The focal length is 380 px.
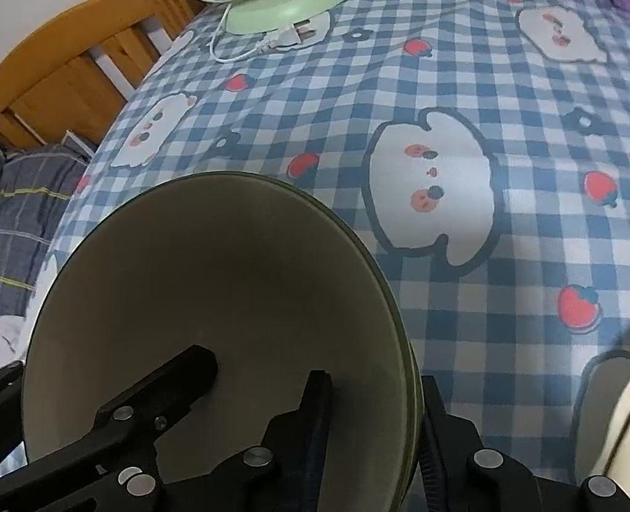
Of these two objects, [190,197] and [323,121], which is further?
[323,121]

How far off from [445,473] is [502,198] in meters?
0.167

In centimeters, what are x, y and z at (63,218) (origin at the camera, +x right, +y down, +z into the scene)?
(-25.9, -4.3, 32.7)

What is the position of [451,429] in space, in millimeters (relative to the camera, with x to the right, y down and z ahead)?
(32, 41, 80)

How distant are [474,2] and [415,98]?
17.3 centimetres

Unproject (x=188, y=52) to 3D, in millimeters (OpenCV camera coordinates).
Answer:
(-160, -247, 398)

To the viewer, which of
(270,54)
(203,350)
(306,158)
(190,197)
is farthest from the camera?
(270,54)

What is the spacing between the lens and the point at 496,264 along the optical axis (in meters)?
0.177

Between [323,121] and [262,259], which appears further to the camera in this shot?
[323,121]

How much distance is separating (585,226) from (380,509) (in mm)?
183

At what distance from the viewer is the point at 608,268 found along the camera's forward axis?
0.155 meters

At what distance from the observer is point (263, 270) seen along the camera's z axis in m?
0.124

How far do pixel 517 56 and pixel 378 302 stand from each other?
10.88 inches

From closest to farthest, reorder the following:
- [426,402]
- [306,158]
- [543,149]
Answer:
[426,402] → [543,149] → [306,158]

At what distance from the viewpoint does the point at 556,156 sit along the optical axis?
0.194m

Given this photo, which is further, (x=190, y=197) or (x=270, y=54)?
(x=270, y=54)

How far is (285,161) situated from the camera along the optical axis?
254 mm

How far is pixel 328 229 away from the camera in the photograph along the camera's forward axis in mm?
93

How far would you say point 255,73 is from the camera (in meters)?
0.323

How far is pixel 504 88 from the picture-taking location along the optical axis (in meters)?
0.232

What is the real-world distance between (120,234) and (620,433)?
19.2 centimetres

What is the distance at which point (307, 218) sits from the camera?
0.320 ft

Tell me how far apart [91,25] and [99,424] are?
73.2 cm
